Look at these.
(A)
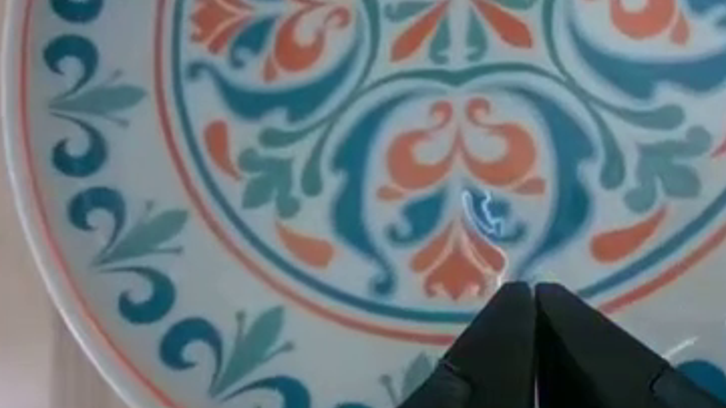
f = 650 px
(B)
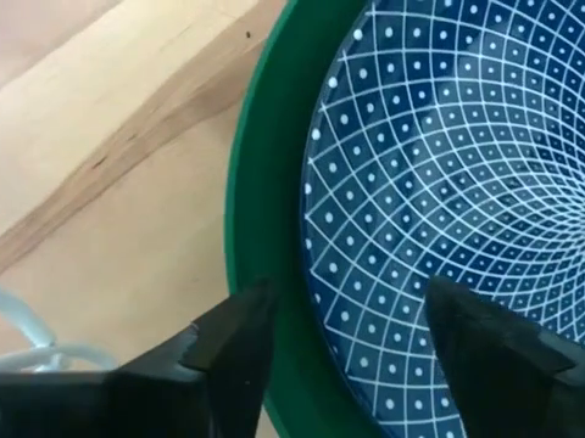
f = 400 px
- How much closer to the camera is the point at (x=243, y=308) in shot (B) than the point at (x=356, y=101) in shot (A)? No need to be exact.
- 0.06 meters
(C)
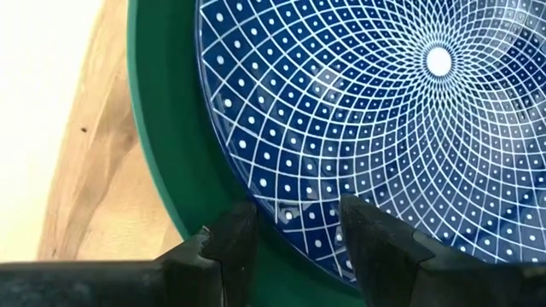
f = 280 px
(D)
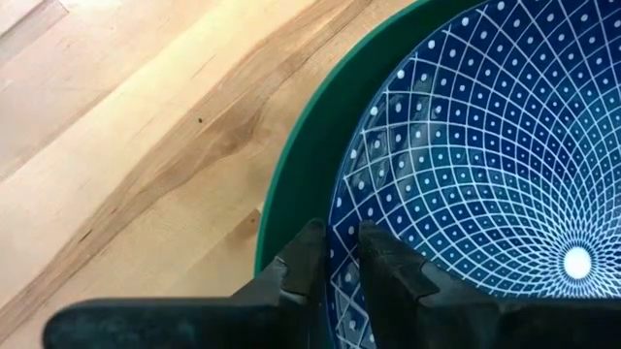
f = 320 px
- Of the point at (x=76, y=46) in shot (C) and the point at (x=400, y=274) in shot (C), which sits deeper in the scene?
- the point at (x=76, y=46) in shot (C)
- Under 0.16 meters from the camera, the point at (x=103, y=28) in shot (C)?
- yes
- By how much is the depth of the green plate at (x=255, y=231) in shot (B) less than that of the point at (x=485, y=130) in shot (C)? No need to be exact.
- 0.02 meters
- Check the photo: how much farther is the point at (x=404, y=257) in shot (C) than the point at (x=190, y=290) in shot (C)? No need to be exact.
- 0.02 meters
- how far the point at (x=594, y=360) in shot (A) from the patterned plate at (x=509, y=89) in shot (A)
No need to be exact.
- 0.07 meters
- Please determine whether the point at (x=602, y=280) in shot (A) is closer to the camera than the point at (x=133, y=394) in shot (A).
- yes
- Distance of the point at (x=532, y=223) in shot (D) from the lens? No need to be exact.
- 0.14 meters
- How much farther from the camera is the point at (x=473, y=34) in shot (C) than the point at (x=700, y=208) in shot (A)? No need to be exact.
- 0.04 meters
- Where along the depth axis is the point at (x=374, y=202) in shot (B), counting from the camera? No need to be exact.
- 0.13 meters
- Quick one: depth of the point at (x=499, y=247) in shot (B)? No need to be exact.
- 0.14 meters
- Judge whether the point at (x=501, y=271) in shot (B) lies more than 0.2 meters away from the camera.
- no
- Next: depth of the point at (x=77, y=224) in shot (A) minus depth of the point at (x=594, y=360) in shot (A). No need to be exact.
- 0.08 meters
